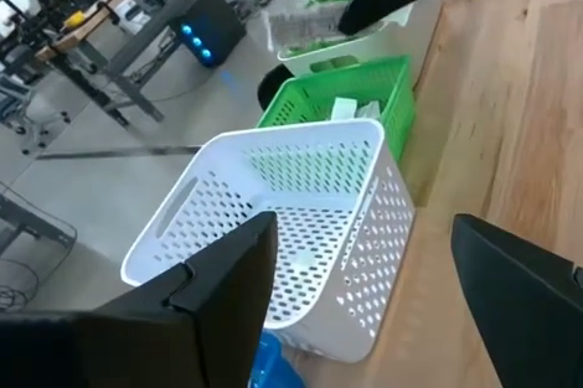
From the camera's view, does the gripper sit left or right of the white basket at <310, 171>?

Right

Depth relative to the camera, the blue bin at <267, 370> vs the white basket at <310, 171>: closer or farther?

Closer

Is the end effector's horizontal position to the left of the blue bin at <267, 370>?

No

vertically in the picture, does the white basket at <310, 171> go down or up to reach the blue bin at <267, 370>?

Down

